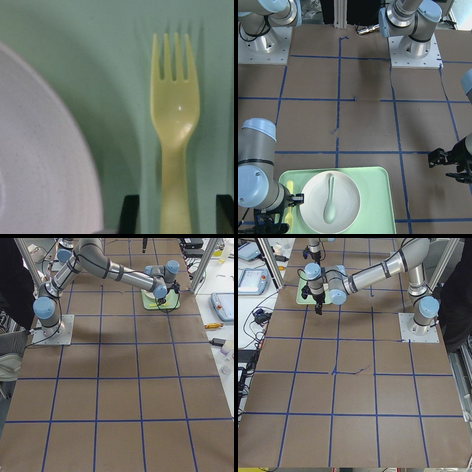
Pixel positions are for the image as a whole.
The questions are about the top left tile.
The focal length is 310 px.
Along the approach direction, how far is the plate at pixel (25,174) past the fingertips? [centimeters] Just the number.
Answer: 1.7
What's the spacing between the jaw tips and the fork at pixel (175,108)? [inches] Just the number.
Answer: 2.1
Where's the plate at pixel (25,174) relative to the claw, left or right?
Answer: left
